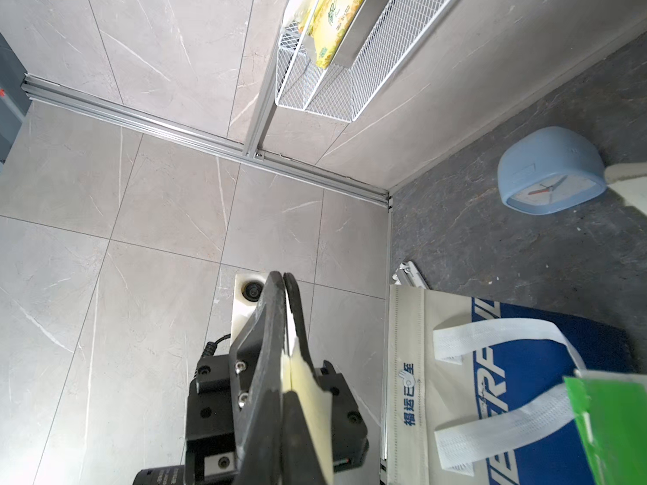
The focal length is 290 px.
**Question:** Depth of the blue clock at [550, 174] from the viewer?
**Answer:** 15.2 inches

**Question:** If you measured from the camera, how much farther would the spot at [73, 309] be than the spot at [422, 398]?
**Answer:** 9.9 inches

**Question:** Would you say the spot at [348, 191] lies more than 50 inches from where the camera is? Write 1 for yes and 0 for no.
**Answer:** 0

